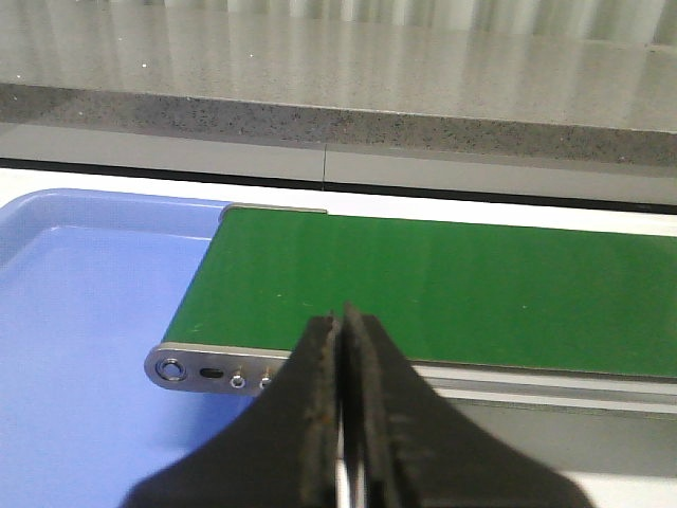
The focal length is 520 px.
Input: Looking at this photo, what's the depth of the green belt near (444, 287)? Use cm.
Output: 31.5cm.
Input: What's the distance between the green belt near (444, 287) and point (391, 262)? Use cm.
Output: 3.8cm.
Input: From the camera, how far is the blue tray near (85, 318)? Use cm.
Output: 37.3cm.
Input: What's the range from the camera to point (655, 361)? Use cm.
Output: 26.9cm.
Input: Determine whether point (557, 260) is positioned farther from the camera than point (85, 482).
Output: Yes.
Input: I'd like the distance from the camera to point (613, 453). Use cm.
Output: 30.2cm.
Input: Between point (29, 232) and point (413, 251), which is further from where the shot was taken?
Output: Point (29, 232).
Input: What's the z-distance of point (391, 262) from the camera? Use cm.
Output: 33.5cm.
